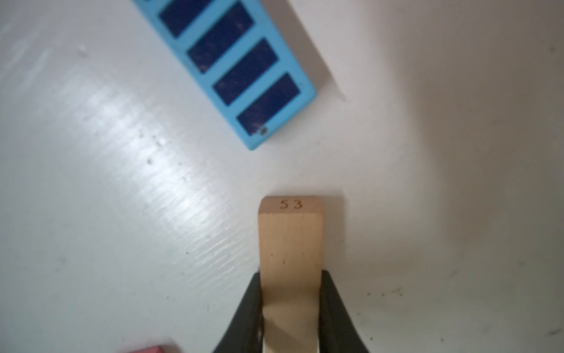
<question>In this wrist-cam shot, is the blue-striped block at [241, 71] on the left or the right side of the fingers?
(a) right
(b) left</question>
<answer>(b) left</answer>
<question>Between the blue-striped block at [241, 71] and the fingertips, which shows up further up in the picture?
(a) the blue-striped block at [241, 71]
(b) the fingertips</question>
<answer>(a) the blue-striped block at [241, 71]</answer>
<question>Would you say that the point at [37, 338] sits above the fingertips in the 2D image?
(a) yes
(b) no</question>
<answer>(b) no</answer>
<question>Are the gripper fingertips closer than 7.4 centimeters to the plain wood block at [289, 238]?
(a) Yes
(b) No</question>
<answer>(a) Yes</answer>
